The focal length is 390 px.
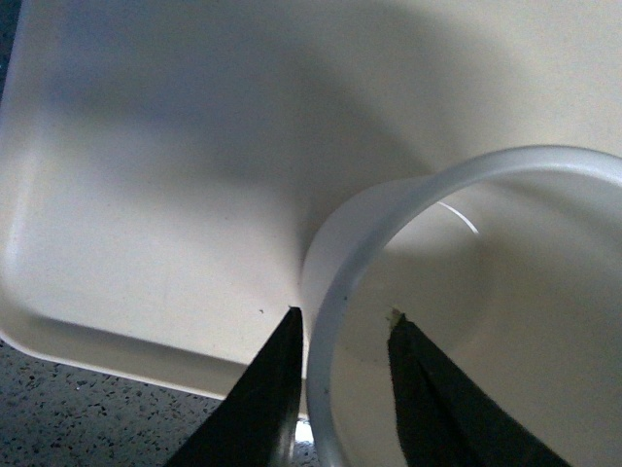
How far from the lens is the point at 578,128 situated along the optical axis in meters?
0.154

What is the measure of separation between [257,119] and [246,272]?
0.057 metres

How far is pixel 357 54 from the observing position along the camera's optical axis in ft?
0.473

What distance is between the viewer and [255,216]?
145 mm

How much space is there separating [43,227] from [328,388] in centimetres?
12.4

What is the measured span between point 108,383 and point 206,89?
0.384 ft

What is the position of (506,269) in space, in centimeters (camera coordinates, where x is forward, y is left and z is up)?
(14.7, -7.5, -1.1)

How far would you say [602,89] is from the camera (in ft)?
0.502

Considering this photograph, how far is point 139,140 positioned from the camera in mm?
140

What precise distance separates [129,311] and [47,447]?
0.062 meters

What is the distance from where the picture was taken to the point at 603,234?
0.320 feet

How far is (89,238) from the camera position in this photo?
0.141 metres

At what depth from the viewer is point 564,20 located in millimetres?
149

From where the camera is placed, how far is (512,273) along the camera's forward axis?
0.478ft

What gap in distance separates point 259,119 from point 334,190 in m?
0.038

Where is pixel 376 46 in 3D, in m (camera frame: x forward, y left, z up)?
(0.144, -0.025, 0.072)

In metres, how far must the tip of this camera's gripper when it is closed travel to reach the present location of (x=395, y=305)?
0.055

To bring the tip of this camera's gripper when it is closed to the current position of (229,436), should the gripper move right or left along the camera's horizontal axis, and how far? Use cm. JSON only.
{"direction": "left", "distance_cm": 2.2}

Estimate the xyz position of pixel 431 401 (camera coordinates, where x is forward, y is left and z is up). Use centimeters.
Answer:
(7.4, -2.3, -3.1)

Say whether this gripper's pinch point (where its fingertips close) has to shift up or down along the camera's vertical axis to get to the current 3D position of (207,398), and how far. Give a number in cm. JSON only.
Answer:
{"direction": "down", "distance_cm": 4.2}

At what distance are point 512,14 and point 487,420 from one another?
15.1cm

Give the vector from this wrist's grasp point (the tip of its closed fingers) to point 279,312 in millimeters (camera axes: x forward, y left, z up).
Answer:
(47, 21, -7)
